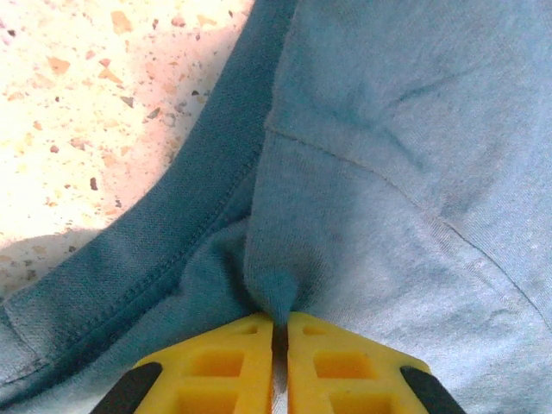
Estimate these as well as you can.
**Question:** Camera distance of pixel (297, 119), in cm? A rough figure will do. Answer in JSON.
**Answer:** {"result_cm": 8}

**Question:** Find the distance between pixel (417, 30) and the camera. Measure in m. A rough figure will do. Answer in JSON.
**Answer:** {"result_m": 0.09}

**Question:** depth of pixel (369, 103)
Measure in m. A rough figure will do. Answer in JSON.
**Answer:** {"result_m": 0.09}

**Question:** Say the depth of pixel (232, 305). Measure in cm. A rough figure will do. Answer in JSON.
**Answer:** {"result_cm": 9}

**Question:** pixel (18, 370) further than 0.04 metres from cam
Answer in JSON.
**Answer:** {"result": true}

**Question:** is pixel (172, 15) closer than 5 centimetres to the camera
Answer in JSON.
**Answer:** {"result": false}

